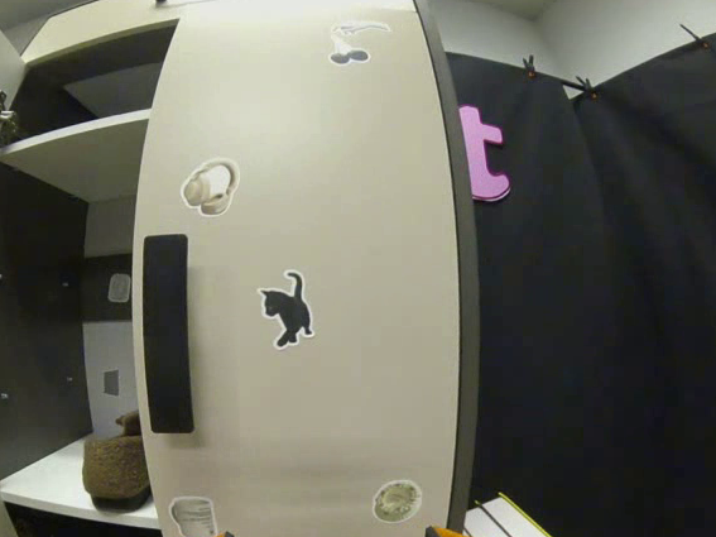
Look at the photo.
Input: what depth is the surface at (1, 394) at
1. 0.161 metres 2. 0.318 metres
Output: 2
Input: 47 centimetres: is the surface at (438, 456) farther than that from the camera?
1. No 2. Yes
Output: 1
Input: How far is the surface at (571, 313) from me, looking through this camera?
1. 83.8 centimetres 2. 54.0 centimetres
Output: 1
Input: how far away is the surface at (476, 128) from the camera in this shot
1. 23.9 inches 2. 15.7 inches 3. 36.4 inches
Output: 3
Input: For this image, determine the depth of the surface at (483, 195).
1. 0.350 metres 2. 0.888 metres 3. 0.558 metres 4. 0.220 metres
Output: 2
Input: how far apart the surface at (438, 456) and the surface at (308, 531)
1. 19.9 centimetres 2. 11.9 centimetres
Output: 2
